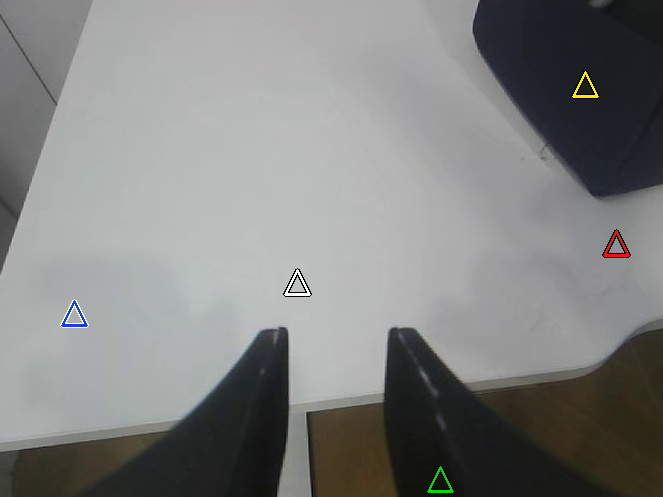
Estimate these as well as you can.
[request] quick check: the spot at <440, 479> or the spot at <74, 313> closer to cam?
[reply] The spot at <440, 479>
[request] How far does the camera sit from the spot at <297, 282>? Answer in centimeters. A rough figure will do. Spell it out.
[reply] Thirty-nine centimetres
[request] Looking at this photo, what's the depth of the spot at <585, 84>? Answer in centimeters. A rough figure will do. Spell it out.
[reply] Thirty-six centimetres
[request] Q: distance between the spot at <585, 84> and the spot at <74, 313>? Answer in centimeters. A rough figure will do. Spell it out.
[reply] Forty centimetres
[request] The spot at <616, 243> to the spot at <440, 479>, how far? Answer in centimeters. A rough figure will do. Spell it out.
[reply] Thirty-six centimetres
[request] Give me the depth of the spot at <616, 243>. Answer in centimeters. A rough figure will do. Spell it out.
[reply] Thirty-eight centimetres
